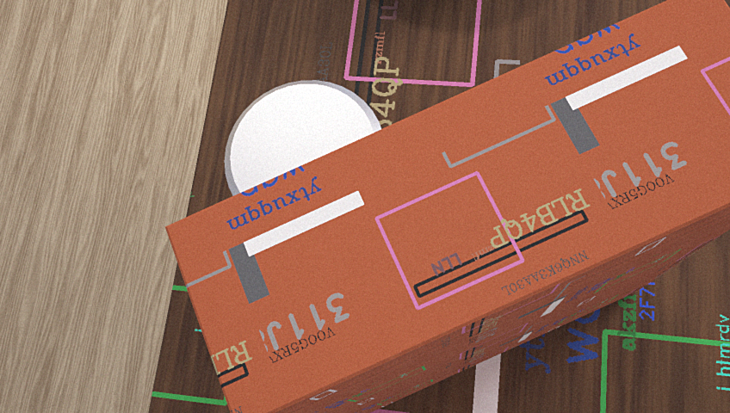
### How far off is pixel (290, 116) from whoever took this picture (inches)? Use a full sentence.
In camera coordinates, pixel (290, 116) has a depth of 12.6 in.

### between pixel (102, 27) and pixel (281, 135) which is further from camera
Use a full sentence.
When pixel (102, 27) and pixel (281, 135) are compared by camera distance, the farther is pixel (102, 27).

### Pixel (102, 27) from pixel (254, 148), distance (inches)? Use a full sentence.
The Euclidean distance from pixel (102, 27) to pixel (254, 148) measures 40.7 in.

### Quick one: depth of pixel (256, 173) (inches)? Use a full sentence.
The camera depth at pixel (256, 173) is 12.4 in.

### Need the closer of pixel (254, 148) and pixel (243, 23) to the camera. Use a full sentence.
Looking at pixel (254, 148) and pixel (243, 23), the camera sits closer to pixel (254, 148).

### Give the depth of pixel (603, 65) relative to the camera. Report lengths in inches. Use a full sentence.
The estimated depth of pixel (603, 65) from the camera is 7.9 in.

